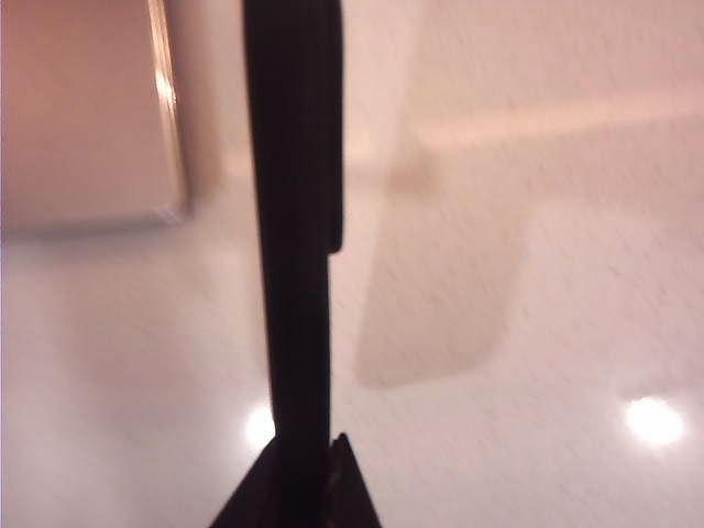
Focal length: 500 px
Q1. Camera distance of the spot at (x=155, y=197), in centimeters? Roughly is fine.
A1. 21

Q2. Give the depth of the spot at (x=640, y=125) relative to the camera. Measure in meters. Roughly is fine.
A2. 0.19

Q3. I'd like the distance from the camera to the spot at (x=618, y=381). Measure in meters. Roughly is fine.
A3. 0.20

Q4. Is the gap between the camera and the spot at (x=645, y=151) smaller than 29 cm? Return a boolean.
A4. true

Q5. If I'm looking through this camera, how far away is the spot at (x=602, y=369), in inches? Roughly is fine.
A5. 8

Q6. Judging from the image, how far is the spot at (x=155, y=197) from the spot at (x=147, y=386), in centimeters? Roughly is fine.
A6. 9

